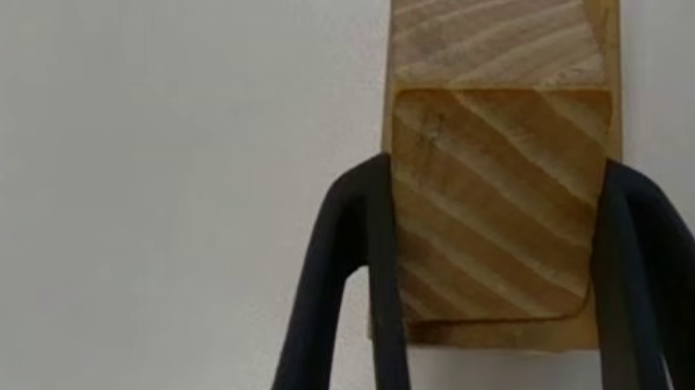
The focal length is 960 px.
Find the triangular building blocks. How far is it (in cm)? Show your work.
Pixel: (502, 172)
Edge pixels: (389, 145), (605, 145)
Apparent size = 605 − 389 = 216 px
Real size ≈ 2.6 cm
Depth = focal length × real size ÷ apparent size = 960 × 2.6 ÷ 216 = 11.6 cm
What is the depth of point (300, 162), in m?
0.17
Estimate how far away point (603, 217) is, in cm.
11.4
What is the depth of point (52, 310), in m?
0.17
